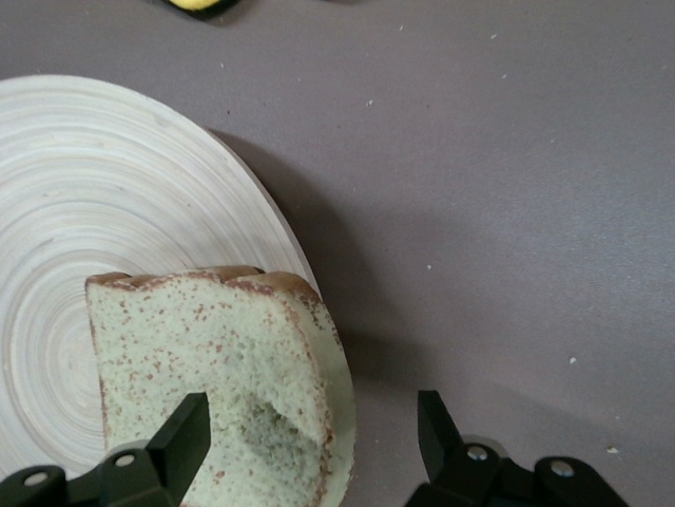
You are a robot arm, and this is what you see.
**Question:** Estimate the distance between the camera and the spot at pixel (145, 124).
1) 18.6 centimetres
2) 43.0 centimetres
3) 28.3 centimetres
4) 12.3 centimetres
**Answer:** 1) 18.6 centimetres

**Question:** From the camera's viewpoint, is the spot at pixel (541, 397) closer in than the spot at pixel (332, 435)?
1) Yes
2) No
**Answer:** 2) No

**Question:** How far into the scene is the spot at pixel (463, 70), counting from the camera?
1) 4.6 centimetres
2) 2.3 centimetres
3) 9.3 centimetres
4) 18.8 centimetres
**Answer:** 4) 18.8 centimetres

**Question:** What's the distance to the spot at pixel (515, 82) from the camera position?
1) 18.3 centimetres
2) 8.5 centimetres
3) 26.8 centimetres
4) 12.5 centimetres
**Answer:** 1) 18.3 centimetres

